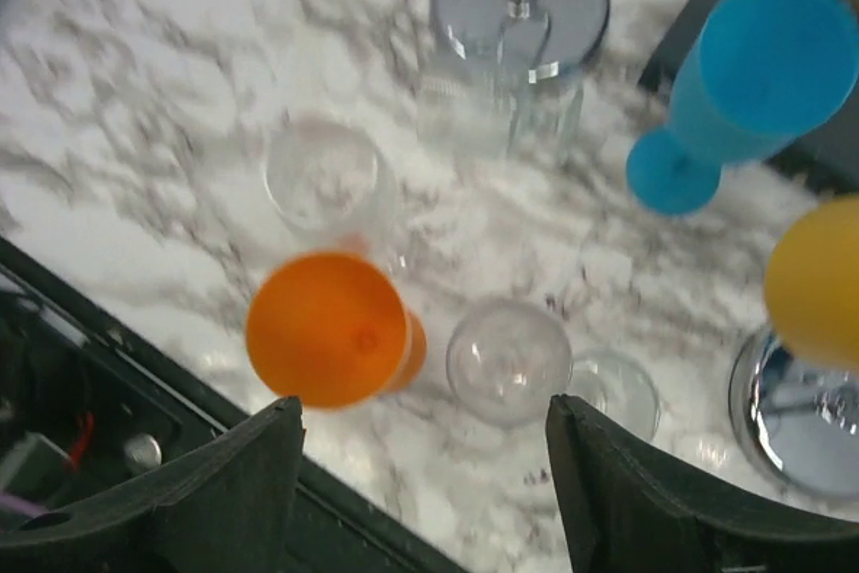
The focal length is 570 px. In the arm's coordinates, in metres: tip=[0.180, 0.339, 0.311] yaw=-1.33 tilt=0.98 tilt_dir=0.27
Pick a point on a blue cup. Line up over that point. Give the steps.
Blue cup: at (773, 63)
Where the gripper would land: (463, 403)
Gap right in the image ~ 0.193 m
Gap up in the image ~ 0.200 m
Image right, in the arm's axes = (cos(yaw), sin(yaw)) = (cos(-1.33), sin(-1.33)) = (0.238, -0.971)
Image up, in the arm's axes = (-sin(yaw), cos(yaw)) = (0.971, 0.238)
Move = gap right * image right + gap up * image up = 0.193 * (0.238, -0.971) + 0.200 * (0.971, 0.238) = (0.240, -0.140) m
Goal = tip + move = (0.180, 0.339) + (0.240, -0.140) = (0.420, 0.199) m
Length of the move = sqrt(0.240**2 + (-0.140)**2) = 0.278 m
Lined up before moving (within 0.02 m)? 0.278 >= 0.02, so no
